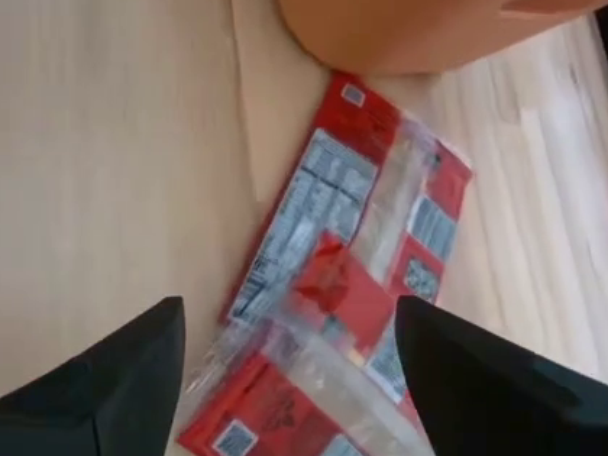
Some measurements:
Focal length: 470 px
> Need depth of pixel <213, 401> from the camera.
I'd estimate 177 millimeters.
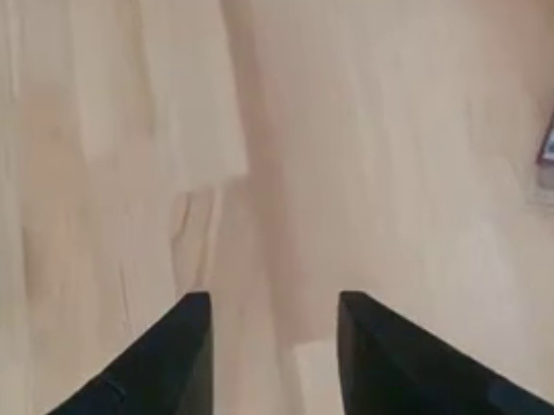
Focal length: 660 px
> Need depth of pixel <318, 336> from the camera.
I'd estimate 271 millimeters.
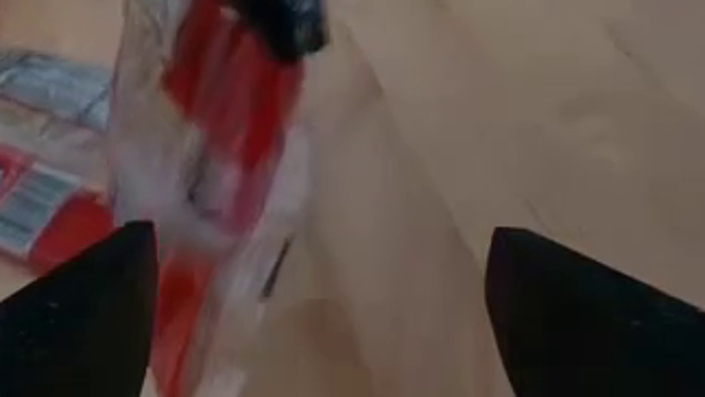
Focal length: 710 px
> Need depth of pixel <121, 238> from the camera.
I'd estimate 96 millimeters.
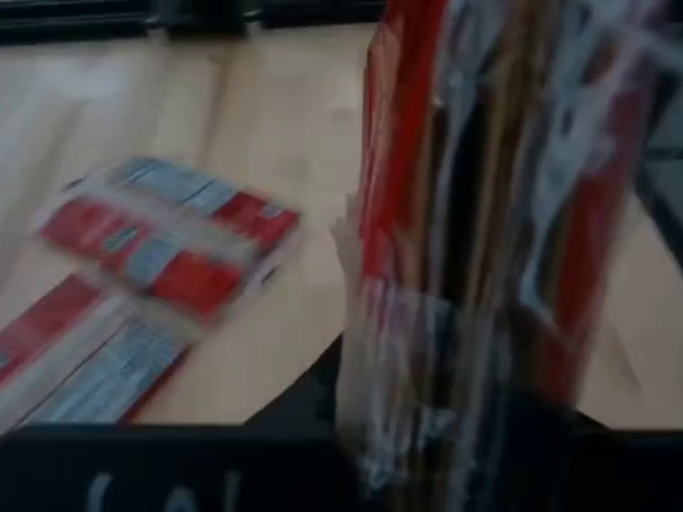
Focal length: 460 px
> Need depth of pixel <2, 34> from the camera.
I'd estimate 522 millimeters.
